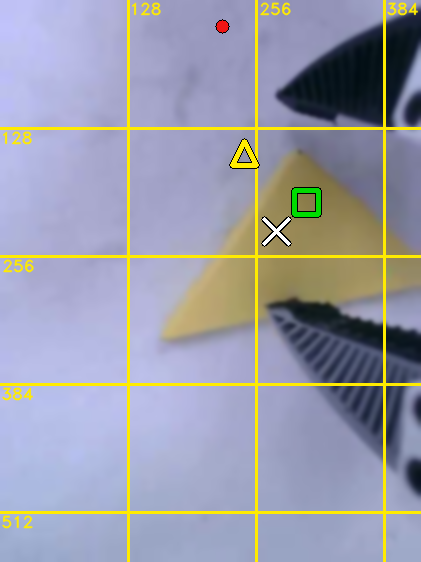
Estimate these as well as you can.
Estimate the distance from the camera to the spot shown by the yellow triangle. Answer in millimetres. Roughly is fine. 125
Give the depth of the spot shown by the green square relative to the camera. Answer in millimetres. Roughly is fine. 123
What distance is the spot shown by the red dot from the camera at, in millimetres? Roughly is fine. 120
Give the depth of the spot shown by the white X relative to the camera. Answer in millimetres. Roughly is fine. 121
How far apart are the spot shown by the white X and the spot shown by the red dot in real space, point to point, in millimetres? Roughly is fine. 64
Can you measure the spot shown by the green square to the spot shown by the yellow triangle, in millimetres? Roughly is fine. 25
